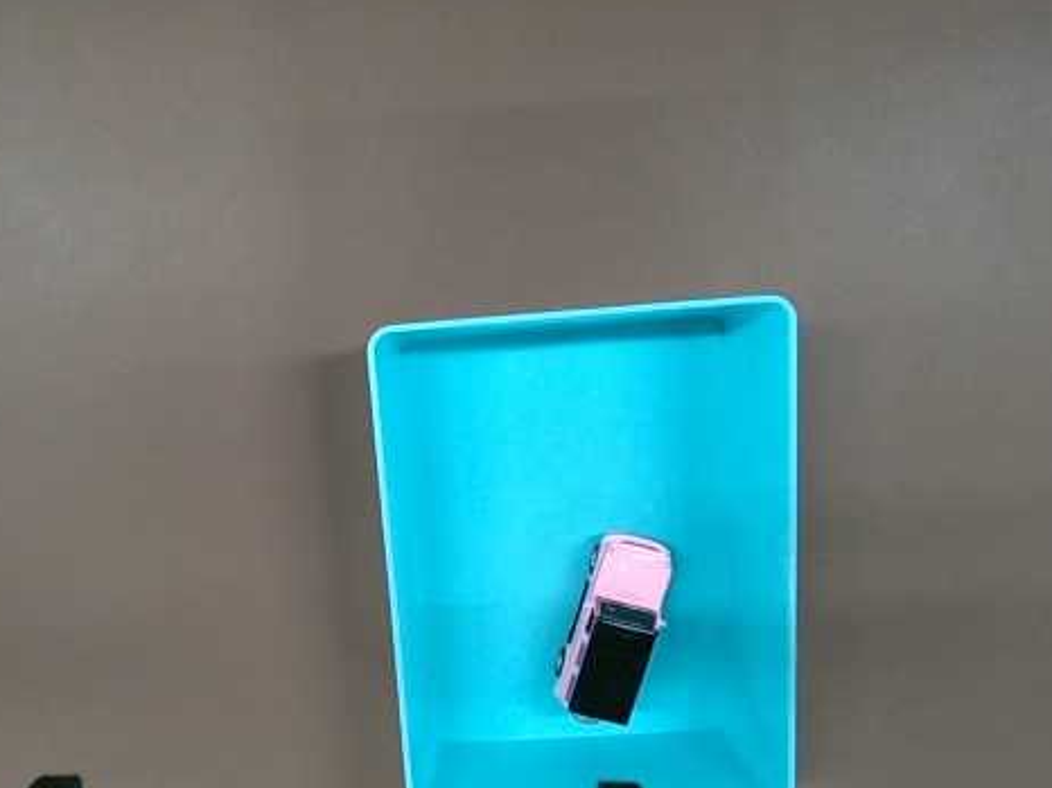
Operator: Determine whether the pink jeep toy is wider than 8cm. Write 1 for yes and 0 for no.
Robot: 0
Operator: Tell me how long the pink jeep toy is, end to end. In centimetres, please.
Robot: 12.6cm
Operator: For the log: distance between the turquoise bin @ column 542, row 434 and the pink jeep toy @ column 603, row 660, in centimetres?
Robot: 15.6cm
